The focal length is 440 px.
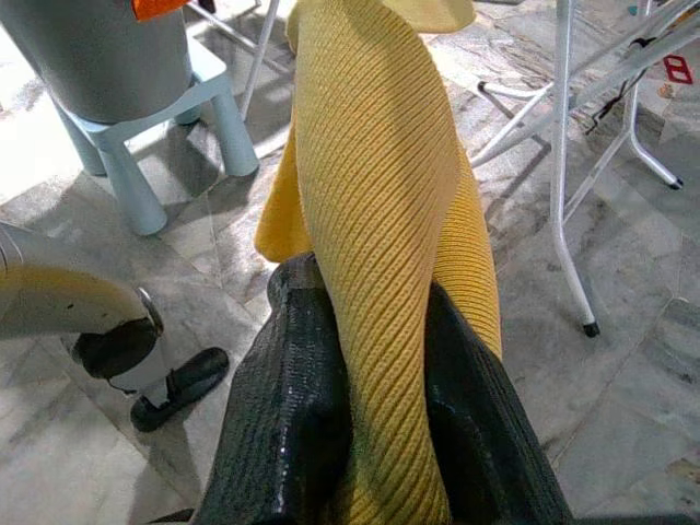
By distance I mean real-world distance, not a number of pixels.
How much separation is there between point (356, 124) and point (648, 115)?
1569 mm

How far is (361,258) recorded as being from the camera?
0.06 meters

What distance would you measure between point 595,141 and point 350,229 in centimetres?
140.2

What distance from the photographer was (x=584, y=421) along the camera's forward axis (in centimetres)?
86.0

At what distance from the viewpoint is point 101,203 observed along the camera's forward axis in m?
1.04

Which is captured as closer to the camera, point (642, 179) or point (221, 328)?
point (221, 328)

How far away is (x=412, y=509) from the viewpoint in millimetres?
54

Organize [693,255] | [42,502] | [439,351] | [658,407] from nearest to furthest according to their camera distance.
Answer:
1. [439,351]
2. [42,502]
3. [658,407]
4. [693,255]

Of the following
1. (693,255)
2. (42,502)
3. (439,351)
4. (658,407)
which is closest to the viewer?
(439,351)

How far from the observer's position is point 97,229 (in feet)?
3.30

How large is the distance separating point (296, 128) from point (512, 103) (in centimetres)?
137.9

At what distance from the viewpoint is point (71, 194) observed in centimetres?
105.0

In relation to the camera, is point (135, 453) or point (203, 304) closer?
point (135, 453)

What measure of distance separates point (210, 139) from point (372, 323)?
1.20 m

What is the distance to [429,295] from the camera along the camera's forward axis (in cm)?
6.8

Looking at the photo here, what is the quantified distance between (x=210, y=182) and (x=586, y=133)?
41.19 inches

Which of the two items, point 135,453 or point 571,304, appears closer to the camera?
point 135,453

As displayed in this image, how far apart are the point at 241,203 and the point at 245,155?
0.378 feet

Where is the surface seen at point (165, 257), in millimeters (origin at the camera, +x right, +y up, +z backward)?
(-406, 1, -977)

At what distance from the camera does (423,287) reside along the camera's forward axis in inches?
2.52

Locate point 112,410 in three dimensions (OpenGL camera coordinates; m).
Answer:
(-0.443, -0.285, -0.821)

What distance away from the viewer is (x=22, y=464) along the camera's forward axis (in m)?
0.77

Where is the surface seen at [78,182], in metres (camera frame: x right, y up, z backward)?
(-0.659, 0.185, -1.070)
